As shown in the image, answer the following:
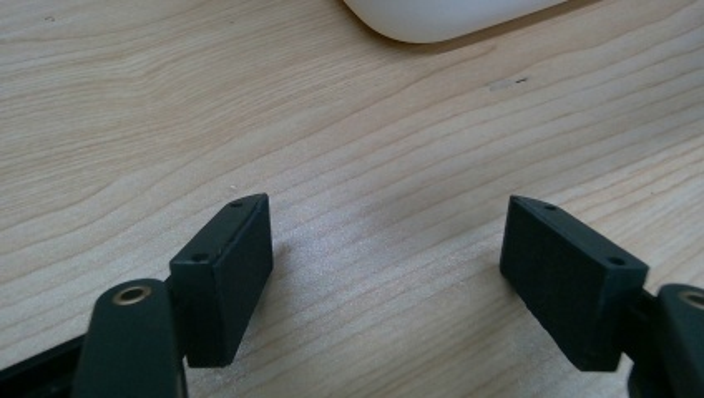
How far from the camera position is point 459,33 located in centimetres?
14.4

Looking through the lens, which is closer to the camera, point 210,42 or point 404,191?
point 404,191

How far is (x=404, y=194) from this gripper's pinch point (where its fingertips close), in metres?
0.013

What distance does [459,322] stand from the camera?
0.329 ft

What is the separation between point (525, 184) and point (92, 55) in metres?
0.179

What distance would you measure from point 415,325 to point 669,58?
15.8 centimetres

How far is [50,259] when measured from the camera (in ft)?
0.355

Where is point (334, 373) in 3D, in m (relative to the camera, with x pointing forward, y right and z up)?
(0.094, -0.005, -0.046)

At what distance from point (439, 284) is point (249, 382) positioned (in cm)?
5.8

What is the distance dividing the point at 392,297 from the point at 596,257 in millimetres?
54

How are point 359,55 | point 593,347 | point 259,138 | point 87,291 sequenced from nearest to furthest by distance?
1. point 593,347
2. point 87,291
3. point 259,138
4. point 359,55

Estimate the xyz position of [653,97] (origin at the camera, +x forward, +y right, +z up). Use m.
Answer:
(0.141, 0.118, 0.040)

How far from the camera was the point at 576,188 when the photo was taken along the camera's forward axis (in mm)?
121

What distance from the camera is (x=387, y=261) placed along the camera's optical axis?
109 mm

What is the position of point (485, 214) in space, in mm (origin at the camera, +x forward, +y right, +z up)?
(116, 43, -5)

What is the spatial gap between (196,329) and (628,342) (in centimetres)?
7.7

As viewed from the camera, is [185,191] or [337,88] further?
[337,88]

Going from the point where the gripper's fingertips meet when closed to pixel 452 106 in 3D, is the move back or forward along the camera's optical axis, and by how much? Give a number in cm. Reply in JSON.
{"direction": "forward", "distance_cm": 2.4}

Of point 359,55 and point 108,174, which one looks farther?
point 359,55

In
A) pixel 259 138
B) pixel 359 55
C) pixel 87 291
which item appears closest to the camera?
pixel 87 291

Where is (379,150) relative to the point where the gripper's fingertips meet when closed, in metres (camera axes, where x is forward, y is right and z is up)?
(0.015, 0.000, 0.025)

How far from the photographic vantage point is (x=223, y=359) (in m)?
0.066

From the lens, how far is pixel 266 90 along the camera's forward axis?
0.463 feet

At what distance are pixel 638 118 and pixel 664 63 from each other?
37mm

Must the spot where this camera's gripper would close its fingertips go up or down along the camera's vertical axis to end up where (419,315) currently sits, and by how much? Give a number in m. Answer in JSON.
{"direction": "down", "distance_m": 0.025}

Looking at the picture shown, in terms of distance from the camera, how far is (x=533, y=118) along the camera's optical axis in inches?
5.33

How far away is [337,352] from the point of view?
0.317 ft
